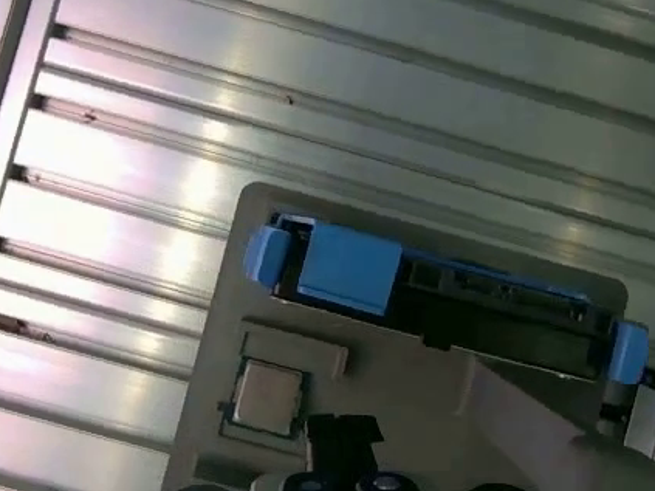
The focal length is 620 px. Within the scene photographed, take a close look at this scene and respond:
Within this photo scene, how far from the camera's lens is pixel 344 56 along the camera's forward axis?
0.330 meters

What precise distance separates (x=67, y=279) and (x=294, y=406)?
139mm

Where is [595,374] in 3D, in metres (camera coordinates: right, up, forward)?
(0.078, -0.037, 0.185)

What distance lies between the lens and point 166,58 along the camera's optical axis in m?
0.325

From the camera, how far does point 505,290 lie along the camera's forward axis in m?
0.184

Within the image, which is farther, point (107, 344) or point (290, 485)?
point (107, 344)

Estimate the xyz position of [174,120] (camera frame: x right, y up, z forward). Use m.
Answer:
(-0.083, 0.068, 0.326)

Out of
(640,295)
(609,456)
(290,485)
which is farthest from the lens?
(640,295)

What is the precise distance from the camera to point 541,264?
1.104ft

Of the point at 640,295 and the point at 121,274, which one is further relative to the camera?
the point at 640,295

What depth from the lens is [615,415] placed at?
34.8 cm

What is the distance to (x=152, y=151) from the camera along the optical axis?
32.5 centimetres

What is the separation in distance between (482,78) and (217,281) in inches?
7.18

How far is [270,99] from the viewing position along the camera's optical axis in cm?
32.9

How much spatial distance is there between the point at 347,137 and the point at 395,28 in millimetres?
65

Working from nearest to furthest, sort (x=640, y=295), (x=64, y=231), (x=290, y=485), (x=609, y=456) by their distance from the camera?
(x=290, y=485), (x=609, y=456), (x=64, y=231), (x=640, y=295)

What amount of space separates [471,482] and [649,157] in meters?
0.203

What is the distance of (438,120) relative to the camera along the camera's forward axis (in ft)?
1.100

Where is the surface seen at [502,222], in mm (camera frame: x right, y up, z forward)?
(96, 13, 341)

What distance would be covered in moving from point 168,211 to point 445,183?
0.151m

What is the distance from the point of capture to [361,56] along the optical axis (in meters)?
0.331

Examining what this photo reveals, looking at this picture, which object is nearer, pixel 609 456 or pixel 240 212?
pixel 609 456

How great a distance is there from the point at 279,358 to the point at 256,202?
3.23 inches
